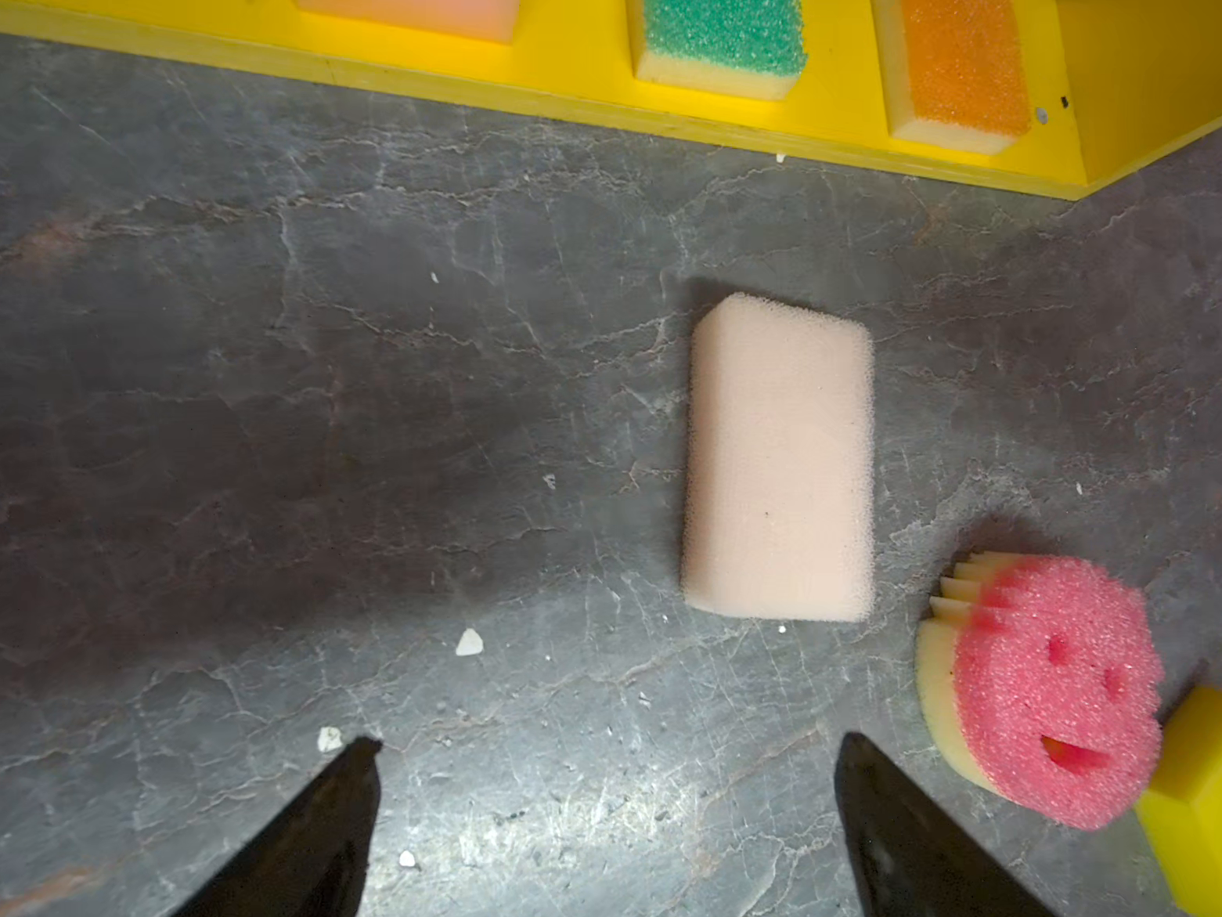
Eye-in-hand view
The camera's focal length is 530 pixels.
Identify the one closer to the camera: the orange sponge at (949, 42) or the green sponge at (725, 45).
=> The green sponge
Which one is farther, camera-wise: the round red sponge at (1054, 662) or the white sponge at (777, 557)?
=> The round red sponge
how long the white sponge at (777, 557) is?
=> 11.0 cm
